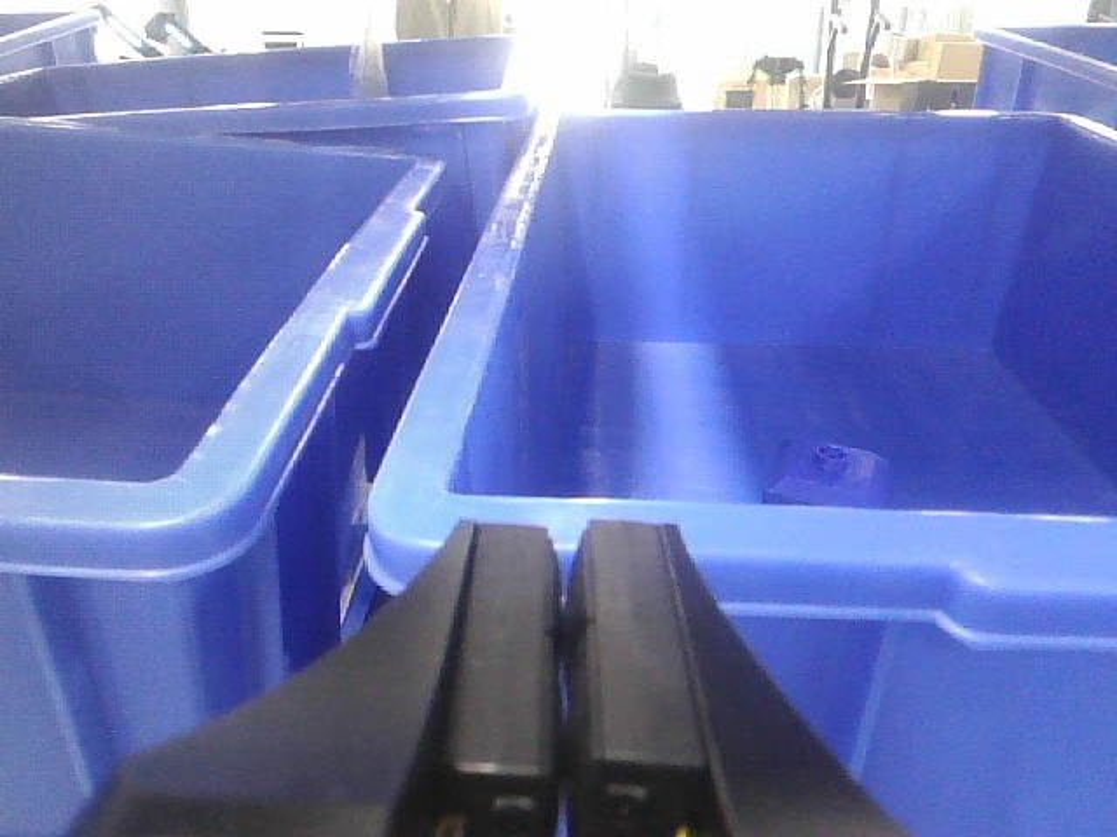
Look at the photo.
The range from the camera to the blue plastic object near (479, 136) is 49.8 centimetres.
